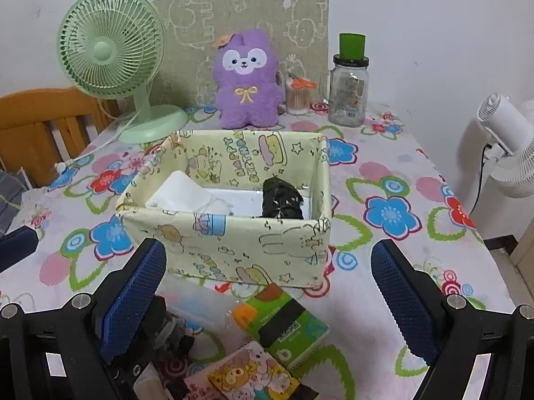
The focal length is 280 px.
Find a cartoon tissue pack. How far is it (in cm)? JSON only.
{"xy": [254, 388], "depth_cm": 15.7}
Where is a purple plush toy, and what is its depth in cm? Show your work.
Position in the image: (247, 80)
Edges: (215, 81), (276, 76)
Span in pixels = √((276 − 215)² + (81 − 76)²) = 61 px
Actual span ≈ 12.4 cm
Depth = focal length × actual span ÷ span in pixels = 280 × 12.4 ÷ 61 = 56.9 cm
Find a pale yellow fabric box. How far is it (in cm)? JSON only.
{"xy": [224, 246], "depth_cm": 23.1}
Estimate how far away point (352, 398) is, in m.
0.16
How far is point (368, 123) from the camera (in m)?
0.57
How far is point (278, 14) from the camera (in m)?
0.56
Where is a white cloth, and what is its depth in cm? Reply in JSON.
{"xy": [188, 195], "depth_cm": 30.0}
